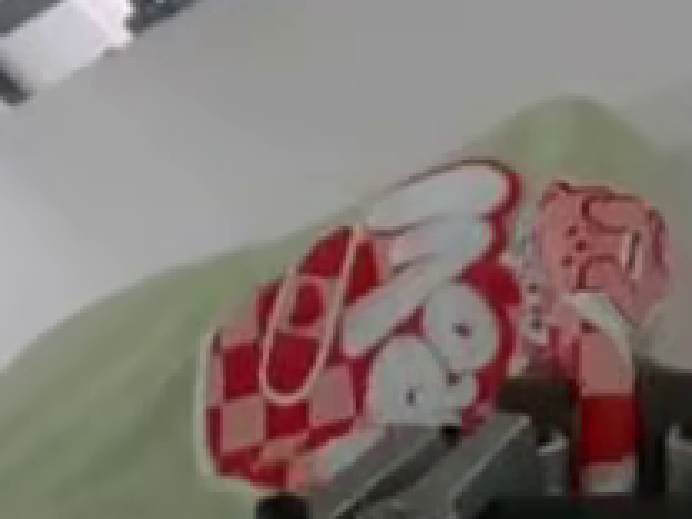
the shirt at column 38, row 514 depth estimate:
342 millimeters
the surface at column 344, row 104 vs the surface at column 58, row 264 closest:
The surface at column 344, row 104
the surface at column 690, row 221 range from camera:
248 millimeters
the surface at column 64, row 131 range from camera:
566 millimeters
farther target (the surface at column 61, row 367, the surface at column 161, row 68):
The surface at column 161, row 68
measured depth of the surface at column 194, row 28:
547 millimeters
